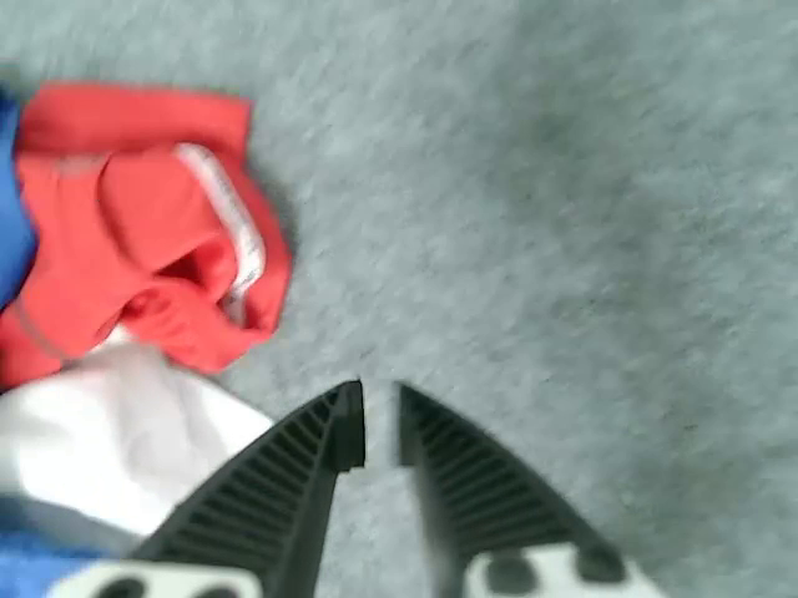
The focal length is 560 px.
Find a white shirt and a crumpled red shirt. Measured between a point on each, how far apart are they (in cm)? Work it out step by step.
White shirt: pixel (119, 436), depth ≈ 23.0 cm
Crumpled red shirt: pixel (139, 237), depth ≈ 22.0 cm
Difference in the image plane ≈ 8.1 cm
Depth difference = 23.0 − 22.0 = 1.0 cm
Straight-line distance = √(difference in the image plane² + depth difference²) = √(8.1² + 1.0²) = 8.2 cm
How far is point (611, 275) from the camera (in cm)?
25.4
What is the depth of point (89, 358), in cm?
25.1
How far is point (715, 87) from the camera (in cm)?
24.5
